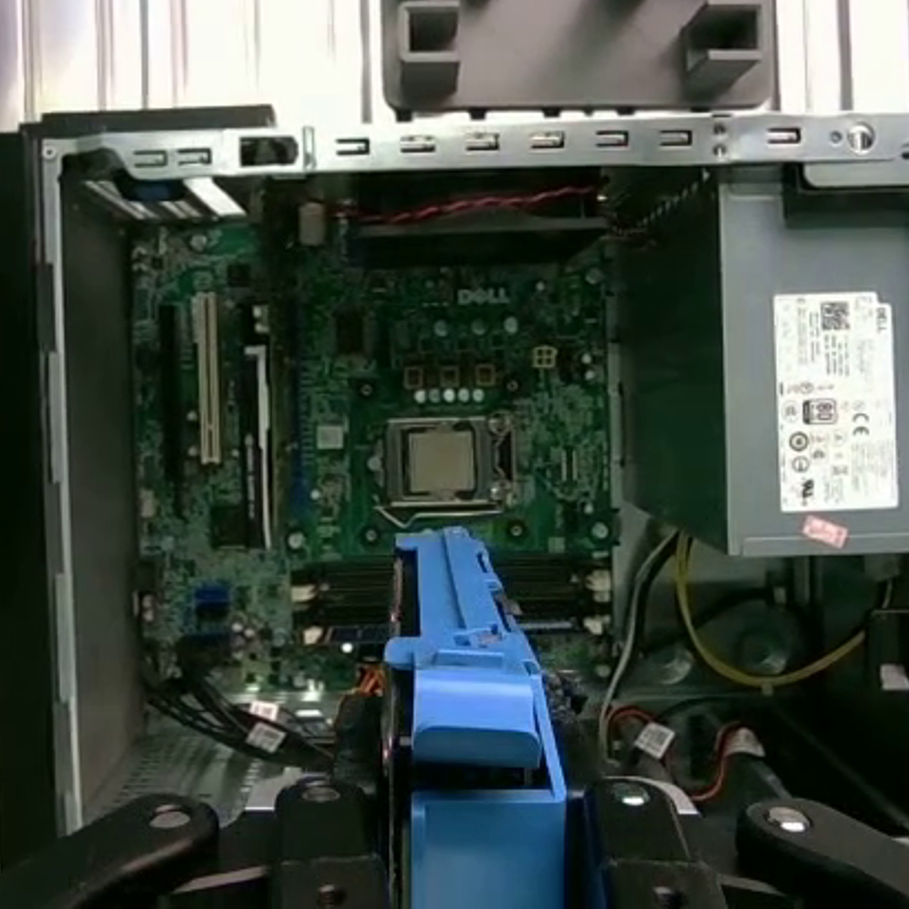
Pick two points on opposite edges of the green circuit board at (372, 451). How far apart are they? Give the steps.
Actual span ≈ 24.1 cm
Opposite edges: (140, 459), (608, 443)
Span in the image = √((608 - 140)² + (459 - 443)²) = 468 px
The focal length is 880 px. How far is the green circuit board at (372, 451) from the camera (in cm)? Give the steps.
Distance = focal length × actual span / span in the image = 880 × 24.1 / 468 = 45.3 cm
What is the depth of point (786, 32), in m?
0.466
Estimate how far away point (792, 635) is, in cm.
45.9
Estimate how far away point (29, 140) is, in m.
0.296
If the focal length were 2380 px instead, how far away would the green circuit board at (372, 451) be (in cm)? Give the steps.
Distance = focal length × actual span / span in the image = 2380 × 24.1 / 468 = 122.6 cm
